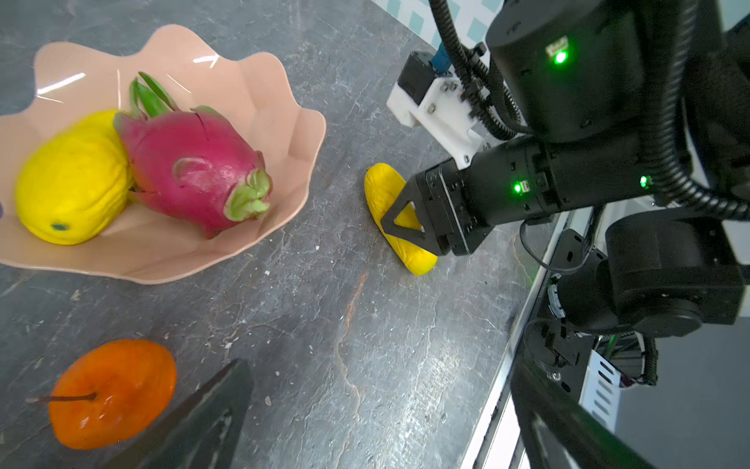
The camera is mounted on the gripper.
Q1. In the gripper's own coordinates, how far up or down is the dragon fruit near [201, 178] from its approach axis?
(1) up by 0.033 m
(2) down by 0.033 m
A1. (1) up by 0.033 m

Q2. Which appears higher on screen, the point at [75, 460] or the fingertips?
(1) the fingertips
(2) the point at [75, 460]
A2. (1) the fingertips

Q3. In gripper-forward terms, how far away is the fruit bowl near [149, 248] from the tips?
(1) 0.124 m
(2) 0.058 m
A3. (1) 0.124 m

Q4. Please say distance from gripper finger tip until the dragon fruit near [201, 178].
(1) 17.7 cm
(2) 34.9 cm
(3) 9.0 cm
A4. (1) 17.7 cm

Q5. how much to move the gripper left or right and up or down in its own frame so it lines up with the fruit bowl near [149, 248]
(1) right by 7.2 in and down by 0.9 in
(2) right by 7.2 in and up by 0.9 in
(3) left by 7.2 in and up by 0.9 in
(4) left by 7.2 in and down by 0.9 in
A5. (4) left by 7.2 in and down by 0.9 in

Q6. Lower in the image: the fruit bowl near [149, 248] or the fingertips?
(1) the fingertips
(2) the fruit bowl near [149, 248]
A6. (1) the fingertips

